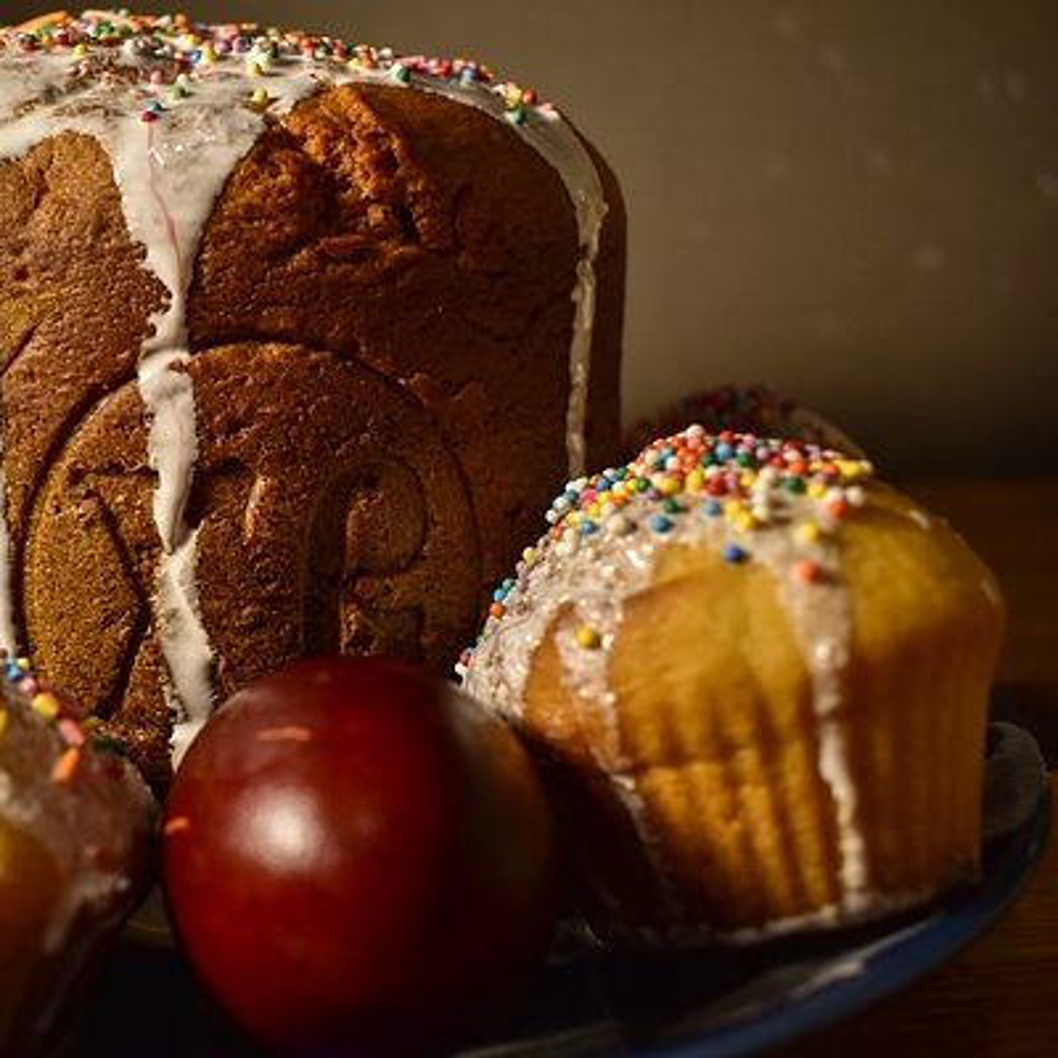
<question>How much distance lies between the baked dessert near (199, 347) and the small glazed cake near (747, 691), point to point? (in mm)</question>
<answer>About 100 millimeters.</answer>
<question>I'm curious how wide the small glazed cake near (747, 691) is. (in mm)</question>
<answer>About 72 millimeters.</answer>
